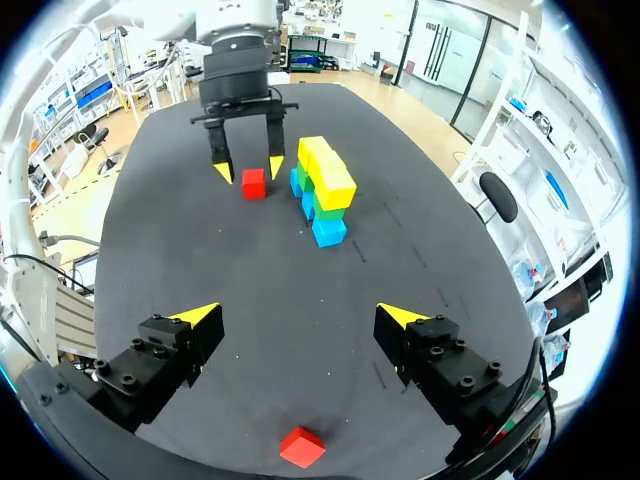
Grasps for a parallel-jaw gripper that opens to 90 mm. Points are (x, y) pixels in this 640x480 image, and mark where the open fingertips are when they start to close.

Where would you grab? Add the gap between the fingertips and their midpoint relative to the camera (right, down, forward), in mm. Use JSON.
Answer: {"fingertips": [[237, 188], [272, 186]], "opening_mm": 51, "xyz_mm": [-74, -66, 291]}

